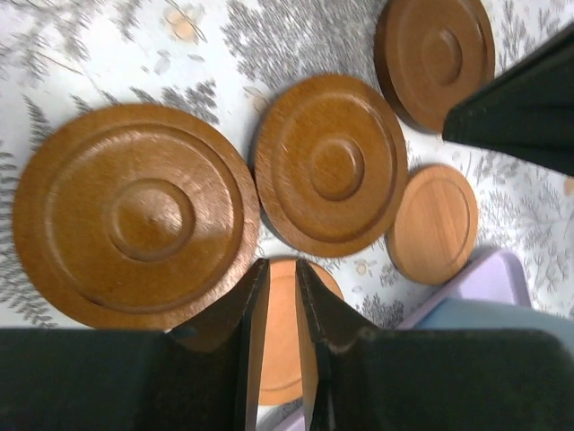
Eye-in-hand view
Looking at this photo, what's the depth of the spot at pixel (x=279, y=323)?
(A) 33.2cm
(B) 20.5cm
B
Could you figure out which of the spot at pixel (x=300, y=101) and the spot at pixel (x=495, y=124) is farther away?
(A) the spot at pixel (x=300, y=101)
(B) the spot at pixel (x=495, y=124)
A
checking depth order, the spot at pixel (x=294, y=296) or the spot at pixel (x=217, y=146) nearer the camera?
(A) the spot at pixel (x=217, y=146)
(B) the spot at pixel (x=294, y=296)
A
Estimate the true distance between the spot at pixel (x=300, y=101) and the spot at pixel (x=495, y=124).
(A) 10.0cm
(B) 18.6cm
A
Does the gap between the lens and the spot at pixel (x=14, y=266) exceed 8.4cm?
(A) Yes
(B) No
A
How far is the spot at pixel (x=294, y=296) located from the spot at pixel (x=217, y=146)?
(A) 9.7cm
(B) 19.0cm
A
